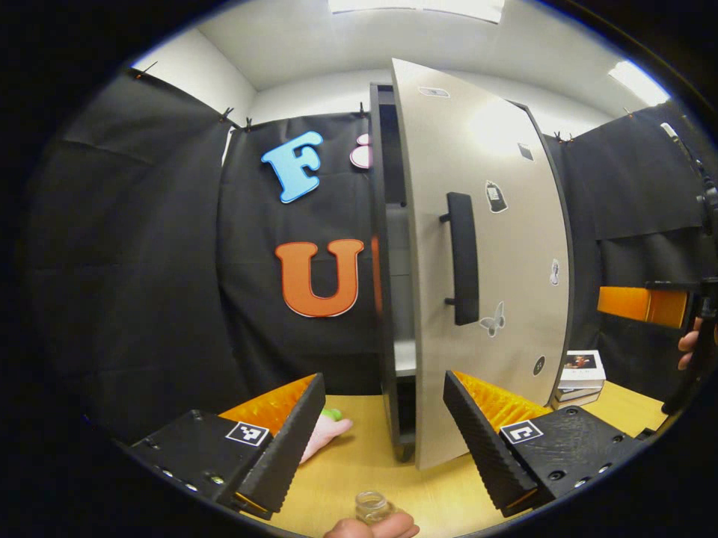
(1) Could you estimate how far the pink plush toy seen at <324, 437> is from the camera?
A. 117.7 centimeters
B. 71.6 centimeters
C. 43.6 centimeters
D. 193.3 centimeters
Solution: C
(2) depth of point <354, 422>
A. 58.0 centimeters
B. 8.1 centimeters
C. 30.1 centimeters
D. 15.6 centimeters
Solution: A
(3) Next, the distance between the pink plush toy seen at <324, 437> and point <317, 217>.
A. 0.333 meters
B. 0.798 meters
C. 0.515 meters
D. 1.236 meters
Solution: B
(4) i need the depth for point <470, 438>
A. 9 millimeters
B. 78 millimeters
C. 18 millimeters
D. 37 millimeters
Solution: B
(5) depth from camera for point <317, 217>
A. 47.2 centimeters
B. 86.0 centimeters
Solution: B
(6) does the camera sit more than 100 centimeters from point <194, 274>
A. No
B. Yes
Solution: A
